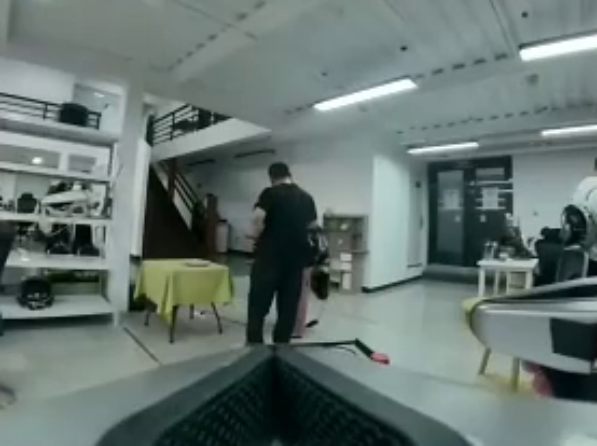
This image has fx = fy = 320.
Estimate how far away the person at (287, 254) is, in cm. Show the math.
Real size ≈ 49.1 cm
Edges: (256, 252), (314, 256)
Apparent size = √((314 - 256)² + (256 - 252)²) = 58 px
Depth = focal length · real size / apparent size = 320 · 49.1 / 58 = 270.9 cm
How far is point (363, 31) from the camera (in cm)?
282.6
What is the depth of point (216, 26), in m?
2.90
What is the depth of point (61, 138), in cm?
307.1
